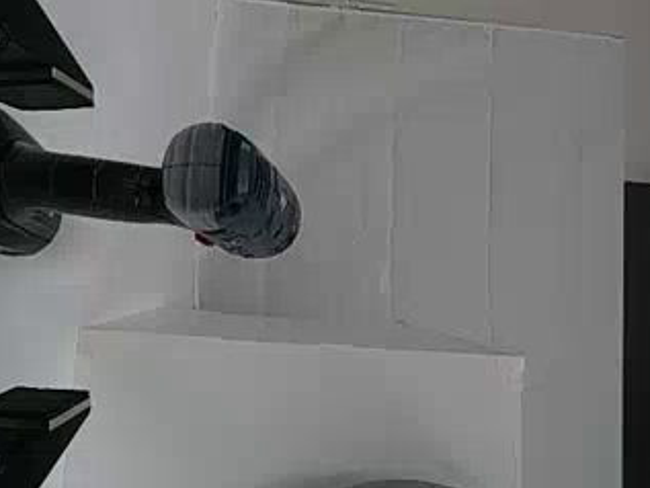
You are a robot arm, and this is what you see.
- Depth estimate for the surface at (394, 62), please.
[A] 20.0cm
[B] 60.5cm
[C] 105.1cm
[D] 34.8cm
- [C]
- How much deeper does the surface at (228, 382) sit in the image than the drill near (232, 189)?
[A] 9.5cm
[B] 20.8cm
- [B]
- Looking at this photo, what's the depth of the surface at (181, 320)?
[A] 23.4cm
[B] 11.4cm
[C] 48.3cm
- [C]
- Is the surface at (44, 324) more remote from the camera than the surface at (493, 409)?
[A] Yes
[B] No
- [B]
- What distance separates the drill near (232, 189) from the surface at (181, 320)?
[A] 90.9cm
[B] 21.7cm
[C] 56.4cm
[D] 35.0cm
- [D]
- When you look at this photo, can you tell me which of the two, the surface at (54, 148) or the surface at (113, 214), is positioned farther away from the camera that took it?
[A] the surface at (113, 214)
[B] the surface at (54, 148)
- [B]
